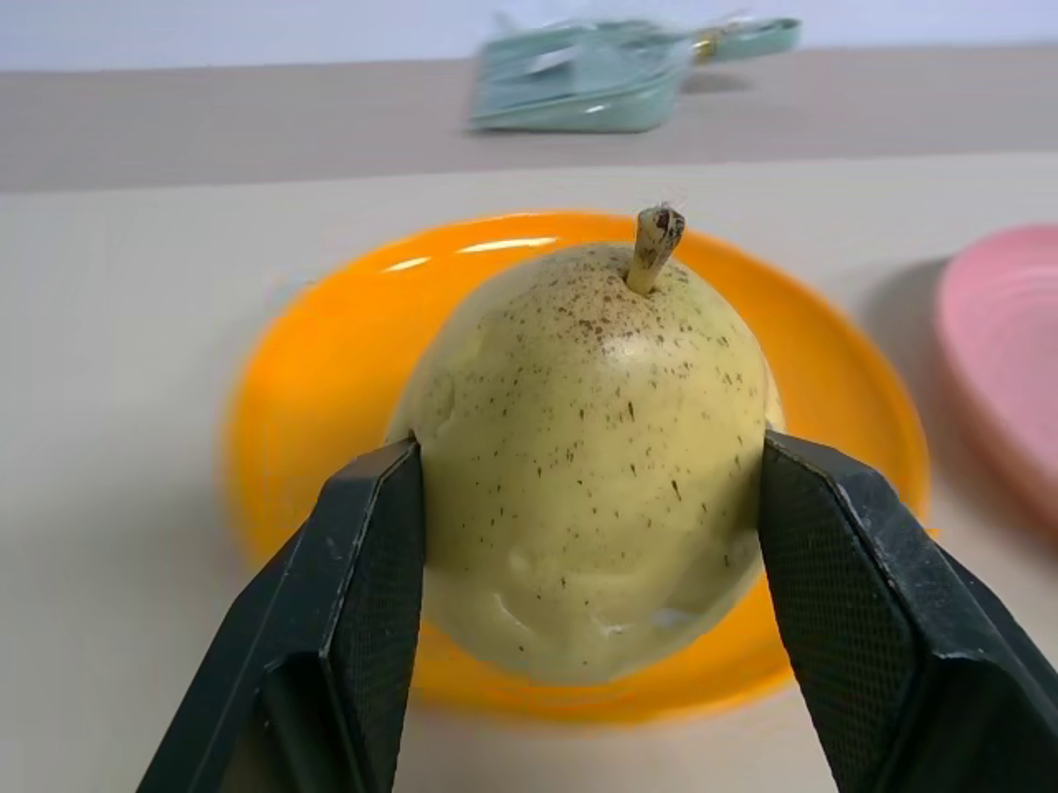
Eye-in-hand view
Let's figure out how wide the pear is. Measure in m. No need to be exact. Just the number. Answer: 0.06
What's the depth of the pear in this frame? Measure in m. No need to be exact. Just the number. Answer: 0.09
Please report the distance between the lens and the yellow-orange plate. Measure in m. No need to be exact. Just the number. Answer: 0.21
